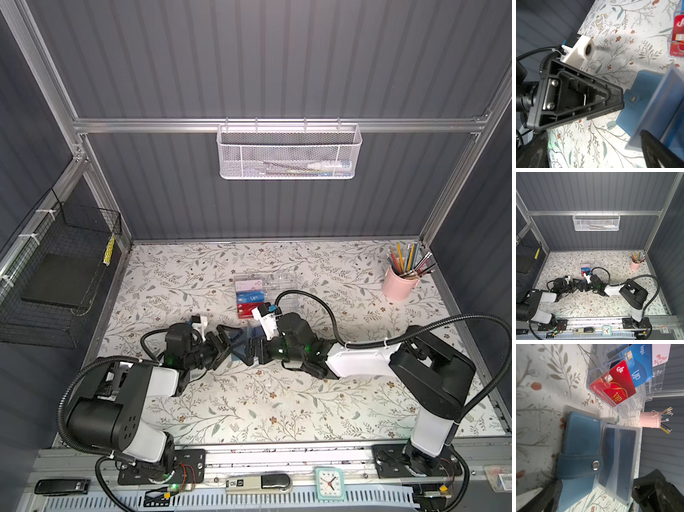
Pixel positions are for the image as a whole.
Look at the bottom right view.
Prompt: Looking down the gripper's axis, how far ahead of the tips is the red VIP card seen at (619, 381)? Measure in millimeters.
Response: approx. 92 millimeters

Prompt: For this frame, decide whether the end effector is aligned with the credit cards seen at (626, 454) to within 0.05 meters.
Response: yes

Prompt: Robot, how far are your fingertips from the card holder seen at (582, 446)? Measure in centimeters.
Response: approx. 4.5 centimeters

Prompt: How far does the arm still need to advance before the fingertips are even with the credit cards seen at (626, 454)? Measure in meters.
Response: approx. 0.037 meters

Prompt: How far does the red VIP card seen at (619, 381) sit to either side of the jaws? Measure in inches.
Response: right 0.7 inches

